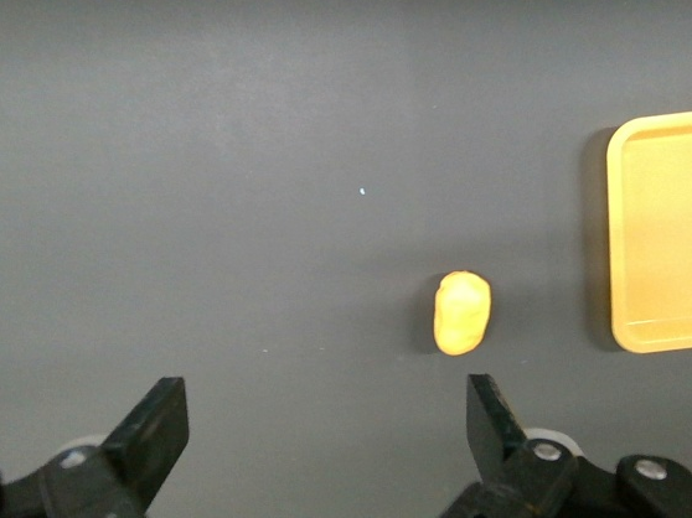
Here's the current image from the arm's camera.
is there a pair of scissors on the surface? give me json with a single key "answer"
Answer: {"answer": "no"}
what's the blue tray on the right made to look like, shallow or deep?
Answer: the tray on the right is actually yellow, not blue, and it looks fairly shallow.
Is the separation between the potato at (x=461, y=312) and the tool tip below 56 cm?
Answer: Yes
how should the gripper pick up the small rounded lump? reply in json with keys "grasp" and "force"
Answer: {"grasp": "close the fingers across its narrower sides, near the middle", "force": "gentle, in case it's soft"}
